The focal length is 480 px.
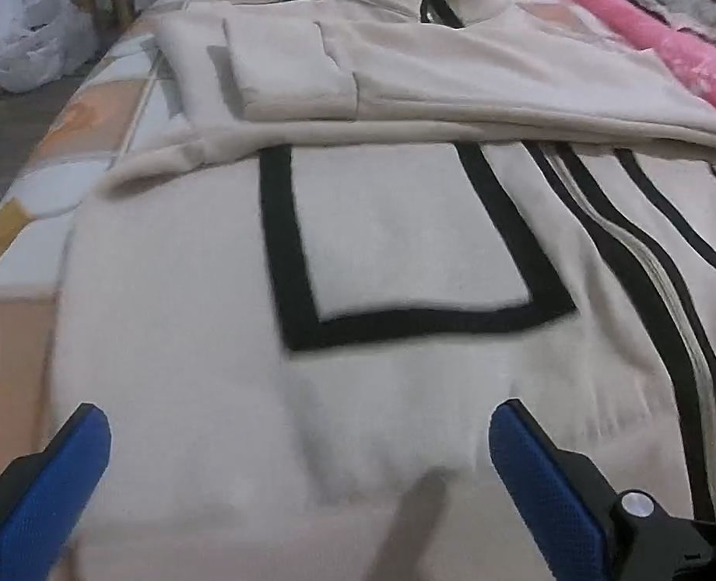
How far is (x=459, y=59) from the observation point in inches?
12.67

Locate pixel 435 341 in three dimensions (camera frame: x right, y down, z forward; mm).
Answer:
(27, 17, 163)

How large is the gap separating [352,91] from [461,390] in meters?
0.17

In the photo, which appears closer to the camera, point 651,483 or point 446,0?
point 651,483

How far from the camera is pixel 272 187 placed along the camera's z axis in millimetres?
212

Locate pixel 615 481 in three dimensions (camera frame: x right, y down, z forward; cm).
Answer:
(9.1, 6.6, 14.0)

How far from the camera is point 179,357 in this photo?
150 mm

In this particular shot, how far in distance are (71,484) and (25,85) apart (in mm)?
1644

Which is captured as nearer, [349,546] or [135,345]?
[349,546]

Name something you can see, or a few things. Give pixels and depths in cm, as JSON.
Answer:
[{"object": "bed", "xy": [18, 249], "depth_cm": 17.5}, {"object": "cream jacket", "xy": [399, 264], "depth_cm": 18.8}]

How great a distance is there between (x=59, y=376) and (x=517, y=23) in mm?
490

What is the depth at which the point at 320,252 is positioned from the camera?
18.7 cm

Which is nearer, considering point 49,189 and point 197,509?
point 197,509

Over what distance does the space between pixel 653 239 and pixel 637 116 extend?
133mm

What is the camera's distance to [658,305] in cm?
17.6

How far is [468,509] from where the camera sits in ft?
0.42

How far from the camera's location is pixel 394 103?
24.7cm

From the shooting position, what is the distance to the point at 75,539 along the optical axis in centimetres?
11.0
